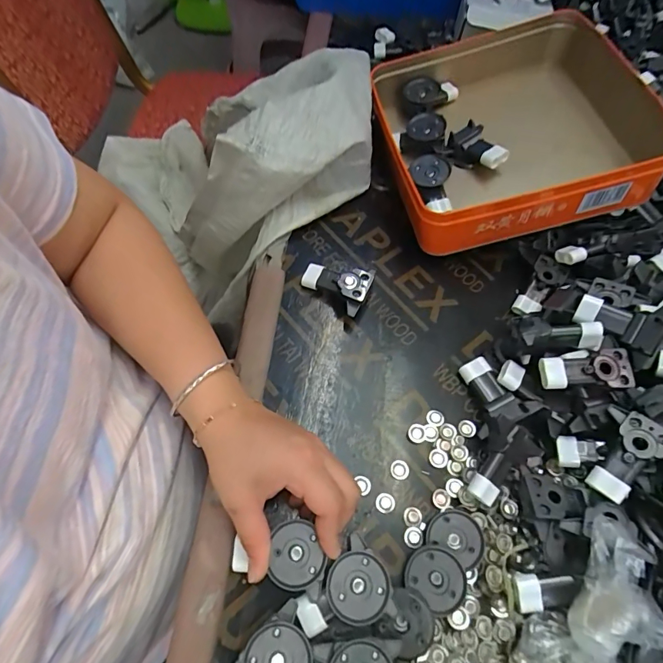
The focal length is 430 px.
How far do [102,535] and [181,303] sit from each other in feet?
0.56

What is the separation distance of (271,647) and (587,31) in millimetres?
620

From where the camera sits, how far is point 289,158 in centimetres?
41.0

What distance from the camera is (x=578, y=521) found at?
0.32 meters

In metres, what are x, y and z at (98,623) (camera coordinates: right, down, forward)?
(-0.153, 0.191, 0.285)

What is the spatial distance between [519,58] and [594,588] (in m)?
0.54

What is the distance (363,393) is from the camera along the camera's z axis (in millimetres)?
384

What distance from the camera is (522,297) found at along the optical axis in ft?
1.41

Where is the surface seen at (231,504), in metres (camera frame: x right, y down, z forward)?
(-0.067, 0.115, 0.289)

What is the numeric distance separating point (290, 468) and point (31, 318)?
176 millimetres

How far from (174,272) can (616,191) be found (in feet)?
1.34

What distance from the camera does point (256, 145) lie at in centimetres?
39.5

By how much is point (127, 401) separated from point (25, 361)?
106 mm

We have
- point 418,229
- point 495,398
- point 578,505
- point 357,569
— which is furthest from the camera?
point 418,229

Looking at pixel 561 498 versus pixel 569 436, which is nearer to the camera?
pixel 561 498

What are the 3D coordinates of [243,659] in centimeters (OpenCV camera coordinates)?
(-5.5, 20.6, 27.2)

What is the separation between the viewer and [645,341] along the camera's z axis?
0.35m

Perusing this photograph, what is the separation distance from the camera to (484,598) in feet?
1.03

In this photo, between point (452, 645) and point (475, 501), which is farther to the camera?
point (475, 501)

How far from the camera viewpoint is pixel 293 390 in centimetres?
38.2

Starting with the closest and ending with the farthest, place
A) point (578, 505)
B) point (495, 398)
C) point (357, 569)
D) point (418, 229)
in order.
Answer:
point (357, 569) < point (578, 505) < point (495, 398) < point (418, 229)

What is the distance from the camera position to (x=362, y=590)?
294mm

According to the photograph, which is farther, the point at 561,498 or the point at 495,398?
the point at 495,398
